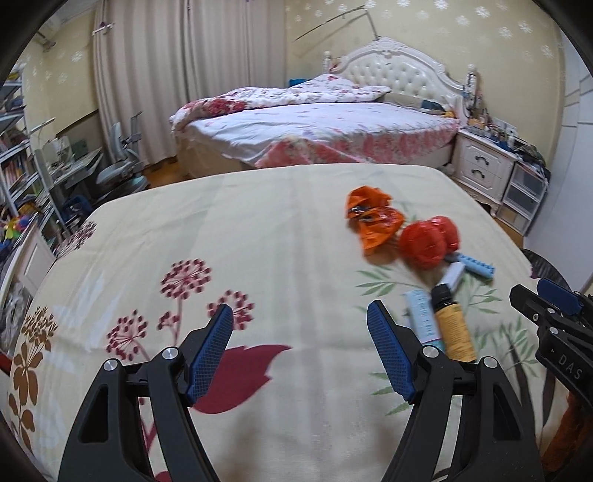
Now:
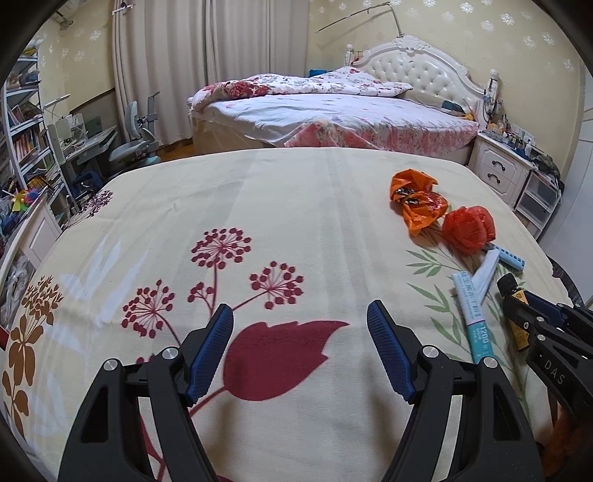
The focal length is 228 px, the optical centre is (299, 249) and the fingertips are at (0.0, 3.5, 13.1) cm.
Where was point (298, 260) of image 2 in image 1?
[251, 287]
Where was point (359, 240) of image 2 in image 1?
[310, 263]
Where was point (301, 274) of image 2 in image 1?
[253, 301]
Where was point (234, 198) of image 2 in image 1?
[198, 229]
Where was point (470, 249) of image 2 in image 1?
[426, 264]
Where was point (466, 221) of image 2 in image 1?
[419, 236]
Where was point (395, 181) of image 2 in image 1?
[351, 199]
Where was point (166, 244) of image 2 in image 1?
[140, 276]
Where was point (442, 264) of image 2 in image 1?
[397, 281]
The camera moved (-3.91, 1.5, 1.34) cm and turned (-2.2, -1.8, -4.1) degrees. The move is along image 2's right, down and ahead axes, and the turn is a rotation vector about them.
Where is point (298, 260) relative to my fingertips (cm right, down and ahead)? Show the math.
Match in image 1: (251, 287)
Lens distortion: small
Without the rotation = (251, 287) rotated by (2.2, 1.8, 4.1) degrees = (256, 275)
Shift in x = 256 - 298 = -42 px
Pixels from centre = 256 - 299 = -43 px
Depth = (focal length * move right - pixels from centre * move ahead) / shift = (228 * (-3.91) - (-43) * 1.34) / (-42) = (-891.48 - (-57.62)) / (-42) = -833.86 / (-42) = 19.9 cm
Right of the camera = (x - centre x) * depth / focal length = (298 - 299) * 19.9 / 228 = -0.1 cm
Down from the camera = (y - centre y) * depth / focal length = (260 - 249) * 19.9 / 228 = 1.0 cm
Offset = (right, down, depth) - fingertips = (-0.1, 1.0, 19.9) - (0.0, 3.5, 13.1) = (-0.1, -2.5, 6.8) cm
Between the fingers? no
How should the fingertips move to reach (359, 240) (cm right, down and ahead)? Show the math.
Match in image 1: (310, 263)
Lens distortion: small
Without the rotation = (310, 263) rotated by (2.2, 1.8, 4.1) degrees = (316, 255)
Shift in x = 316 - 359 = -43 px
Pixels from centre = 316 - 299 = 17 px
Depth = (focal length * move right - pixels from centre * move ahead) / shift = (228 * (-3.91) - 17 * 1.34) / (-43) = (-891.48 - 22.78) / (-43) = -914.26 / (-43) = 21.3 cm
Right of the camera = (x - centre x) * depth / focal length = (359 - 299) * 21.3 / 228 = 5.6 cm
Down from the camera = (y - centre y) * depth / focal length = (240 - 249) * 21.3 / 228 = -0.8 cm
Offset = (right, down, depth) - fingertips = (5.6, -0.8, 21.3) - (0.0, 3.5, 13.1) = (5.6, -4.3, 8.2) cm
Between the fingers? no
